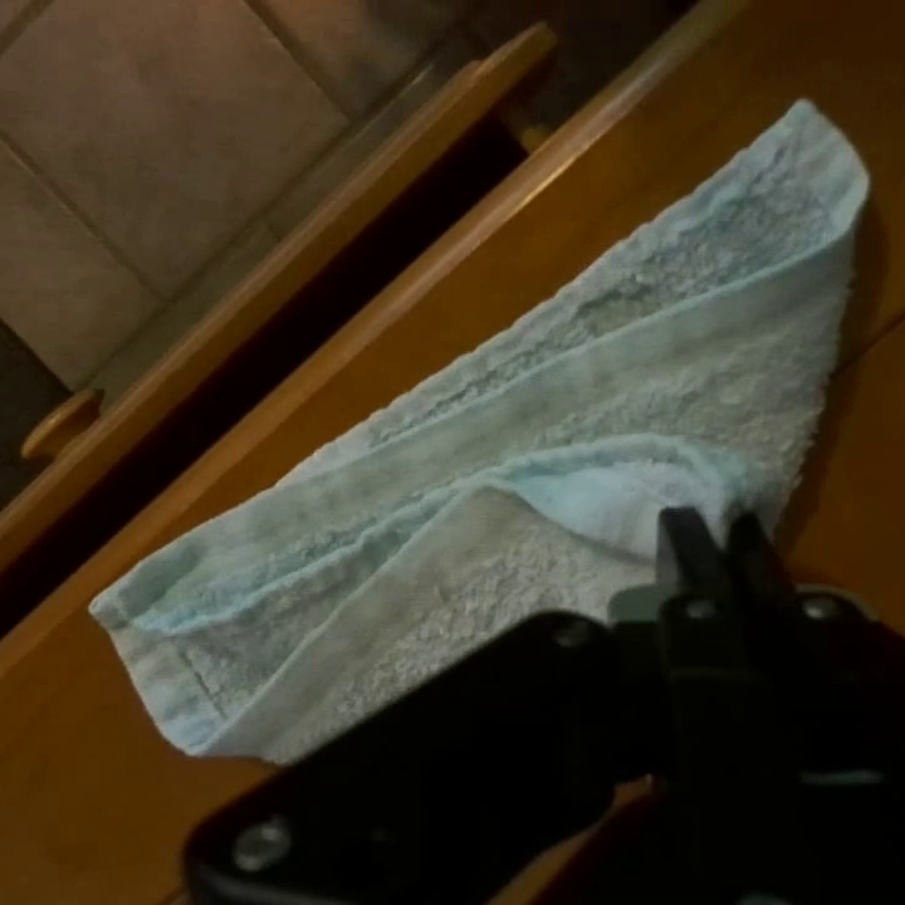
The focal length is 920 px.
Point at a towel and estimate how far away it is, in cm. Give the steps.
Position in the image: (465, 519)
Edge pixels: (171, 742), (851, 266)
Size in the image = sqrt((851 - 171)^2 + (742 - 266)^2) = 830 px
True size: about 20.3 cm
Distance = focal length * true size / size in the image = 920 * 20.3 / 830 = 22.5 cm
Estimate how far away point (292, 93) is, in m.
1.041
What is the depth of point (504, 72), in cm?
31.9
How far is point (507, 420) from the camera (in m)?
0.212
